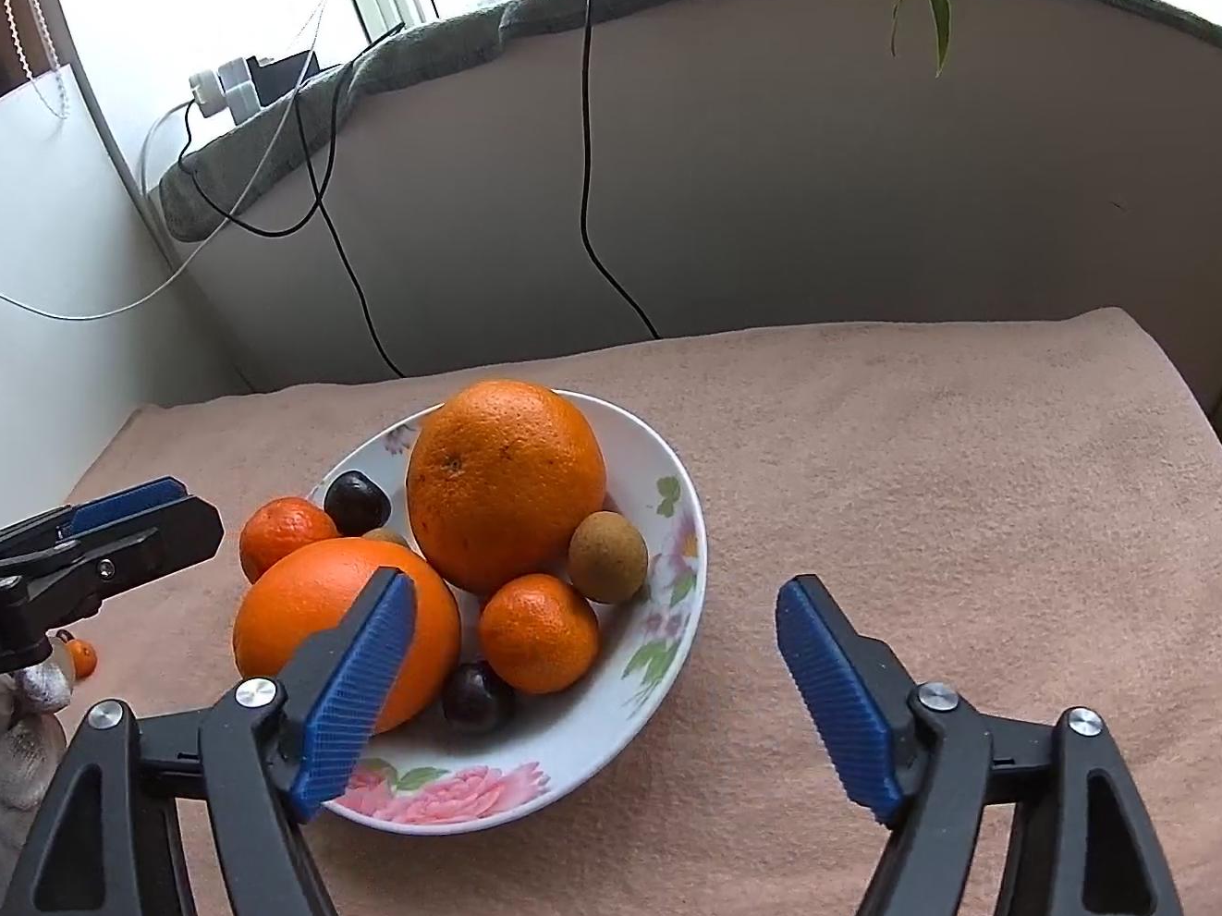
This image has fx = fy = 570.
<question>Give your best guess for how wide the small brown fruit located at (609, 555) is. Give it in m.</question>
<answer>0.024 m</answer>
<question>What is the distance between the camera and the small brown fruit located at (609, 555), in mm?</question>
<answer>165 mm</answer>
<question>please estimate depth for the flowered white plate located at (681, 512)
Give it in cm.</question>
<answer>17.8 cm</answer>
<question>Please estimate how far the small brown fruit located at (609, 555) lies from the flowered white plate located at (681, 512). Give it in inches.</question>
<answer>1.1 in</answer>
